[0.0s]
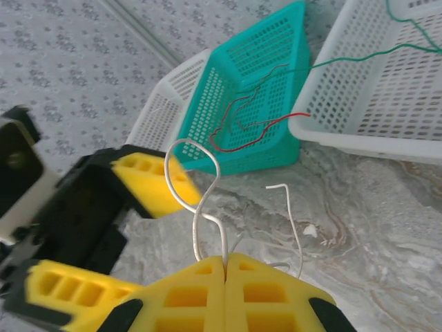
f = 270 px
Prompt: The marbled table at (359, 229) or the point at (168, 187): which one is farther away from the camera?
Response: Between the marbled table at (359, 229) and the point at (168, 187), the one lying at greater depth is the marbled table at (359, 229).

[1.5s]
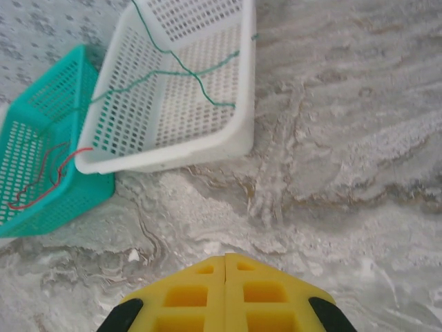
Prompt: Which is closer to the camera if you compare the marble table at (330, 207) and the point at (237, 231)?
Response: Of the point at (237, 231) and the marble table at (330, 207), the one nearer the lens is the marble table at (330, 207).

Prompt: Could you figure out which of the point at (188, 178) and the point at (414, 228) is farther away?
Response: Comparing the point at (414, 228) and the point at (188, 178), the more distant object is the point at (188, 178).

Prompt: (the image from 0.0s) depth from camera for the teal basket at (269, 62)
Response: The teal basket at (269, 62) has a depth from the camera of 640 millimeters.

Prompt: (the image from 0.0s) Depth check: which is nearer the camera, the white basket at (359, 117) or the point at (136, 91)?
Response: Out of the white basket at (359, 117) and the point at (136, 91), closest to the camera is the white basket at (359, 117).

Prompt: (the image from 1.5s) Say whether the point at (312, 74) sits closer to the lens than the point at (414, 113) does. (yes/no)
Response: no

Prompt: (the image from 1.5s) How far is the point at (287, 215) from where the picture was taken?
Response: Judging by eye, the point at (287, 215) is 301 millimeters from the camera.

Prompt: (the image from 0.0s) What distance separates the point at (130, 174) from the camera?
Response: Judging by eye, the point at (130, 174) is 182 millimeters from the camera.

